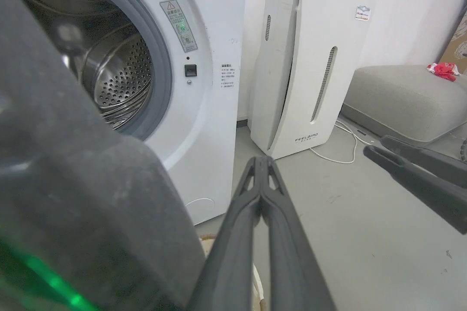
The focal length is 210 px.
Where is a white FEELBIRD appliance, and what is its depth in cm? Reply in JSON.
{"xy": [316, 28], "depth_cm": 65.4}
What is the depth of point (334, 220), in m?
0.753
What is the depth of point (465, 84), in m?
1.110
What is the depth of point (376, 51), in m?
1.214
